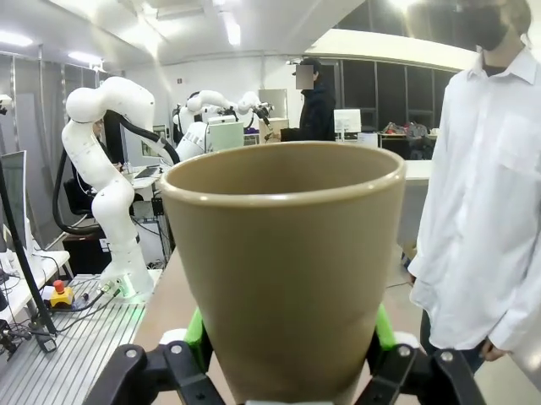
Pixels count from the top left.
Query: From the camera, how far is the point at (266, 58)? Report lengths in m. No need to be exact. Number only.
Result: 5.6
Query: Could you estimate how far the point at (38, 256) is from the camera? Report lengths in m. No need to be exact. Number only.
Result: 0.9
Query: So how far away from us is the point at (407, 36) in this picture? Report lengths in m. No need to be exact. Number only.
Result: 5.1
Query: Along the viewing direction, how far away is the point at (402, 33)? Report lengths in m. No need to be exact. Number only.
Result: 5.1
